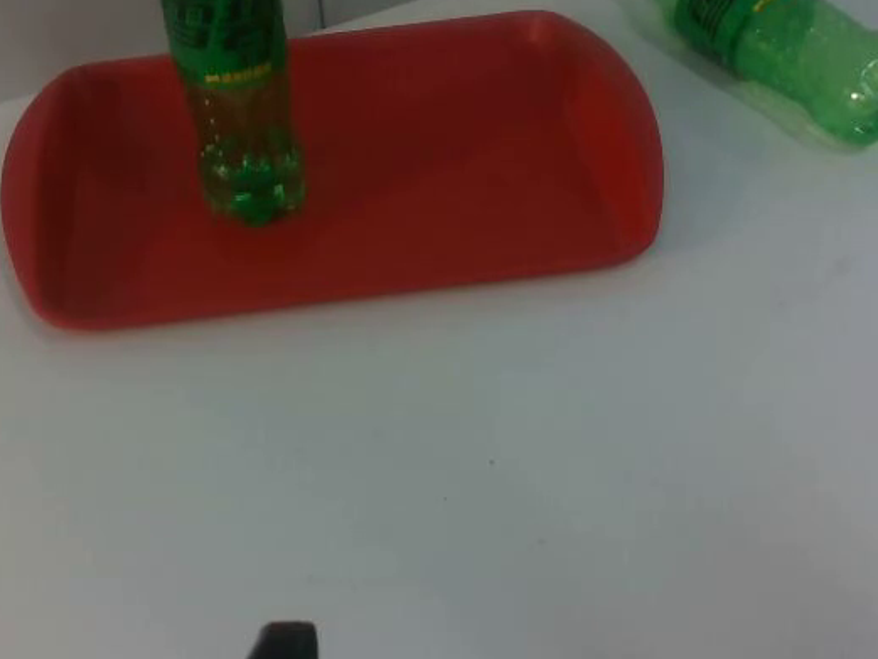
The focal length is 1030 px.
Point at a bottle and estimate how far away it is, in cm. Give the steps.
Pixel: (224, 27)
Opposite edges: (190, 107), (289, 94)
Size in pixels = sqrt((289 - 190)**2 + (107 - 94)**2) = 100 px
Real size ~ 5.4 cm
Distance from the camera = focal length * real size / size in pixels = 1030 * 5.4 / 100 = 55.6 cm
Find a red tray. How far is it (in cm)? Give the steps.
Pixel: (482, 149)
Opposite edges: (3, 209), (657, 128)
Size in pixels = sqrt((657 - 3)**2 + (209 - 128)**2) = 659 px
Real size ~ 38.1 cm
Distance from the camera = focal length * real size / size in pixels = 1030 * 38.1 / 659 = 59.5 cm
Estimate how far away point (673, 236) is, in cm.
58.9
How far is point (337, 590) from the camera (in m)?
0.456
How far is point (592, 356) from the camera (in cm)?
53.5
